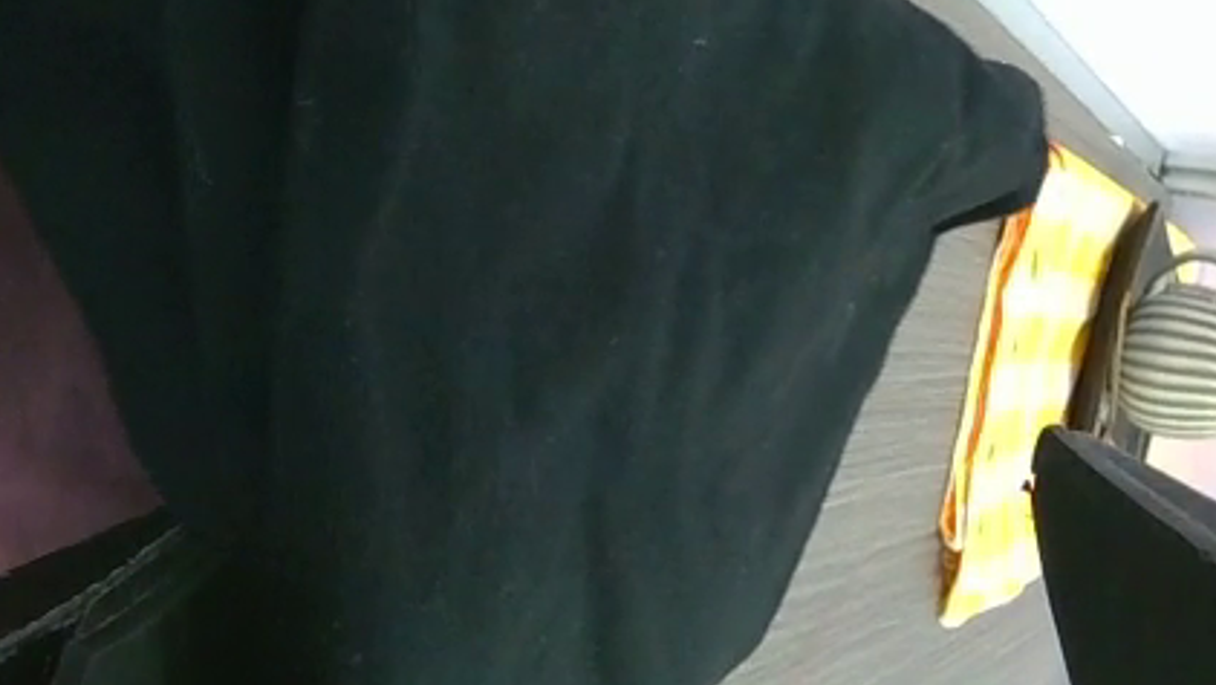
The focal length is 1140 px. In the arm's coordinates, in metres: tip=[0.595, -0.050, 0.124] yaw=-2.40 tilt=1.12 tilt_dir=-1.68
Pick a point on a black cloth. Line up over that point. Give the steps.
Black cloth: pixel (324, 195)
Going straight down, the gripper lands at: (250, 335)
Offset right in the picture ≈ -0.047 m, ignoring height (the point only appears right of the landing spot because of the viewpoint)
Offset up in the picture ≈ 0.038 m
Picture right, in the arm's axes = (cos(yaw), sin(yaw)) = (cos(-2.40), sin(-2.40)) = (-0.737, -0.675)
Picture up, in the arm's axes = (-sin(yaw), cos(yaw)) = (0.675, -0.737)
Move = offset right · picture right + offset up · picture up = -0.047 · (-0.737, -0.675) + 0.038 · (0.675, -0.737) = (0.060, 0.004) m
Goal = tip + move = (0.595, -0.050) + (0.060, 0.004) = (0.655, -0.046) m
Length of the move = √(0.060² + 0.004²) = 0.060 m
Lined up already (within 0.02 m)? 0.060 ≥ 0.02, so no
